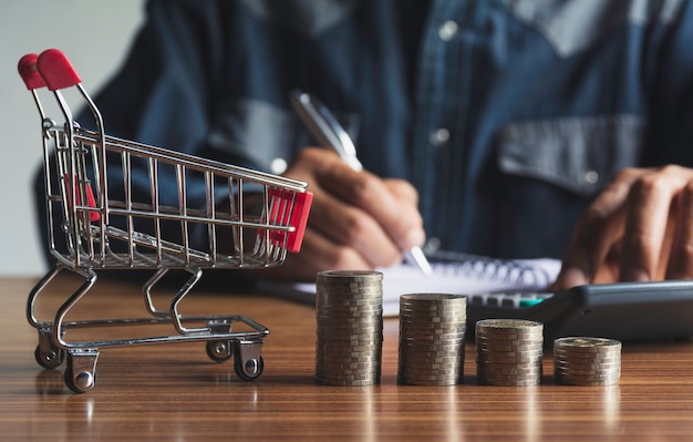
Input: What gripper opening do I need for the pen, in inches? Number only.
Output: 0.5
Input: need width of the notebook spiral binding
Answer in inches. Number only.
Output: 0.5
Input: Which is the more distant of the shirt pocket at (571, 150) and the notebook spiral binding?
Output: shirt pocket
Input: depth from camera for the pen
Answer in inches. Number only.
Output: 31.3
